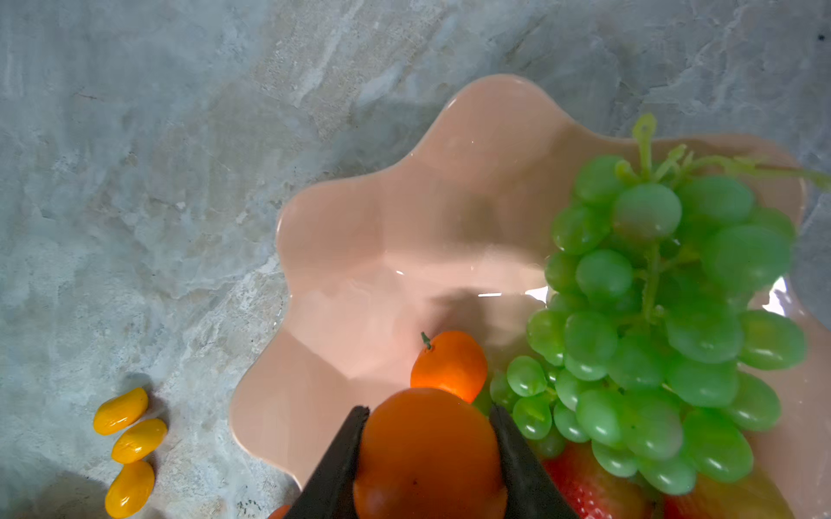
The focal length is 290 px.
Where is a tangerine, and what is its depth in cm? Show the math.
Pixel: (428, 458)
Edges: (359, 453), (499, 453)
Apparent span = 499 − 359 = 140 px
True span ≈ 3.6 cm
Depth = focal length × true span / apparent span = 290 × 3.6 / 140 = 7.5 cm
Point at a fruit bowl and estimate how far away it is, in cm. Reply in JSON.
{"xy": [413, 247], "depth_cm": 15.9}
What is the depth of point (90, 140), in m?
0.24
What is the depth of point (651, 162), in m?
0.10
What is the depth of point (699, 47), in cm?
15.5
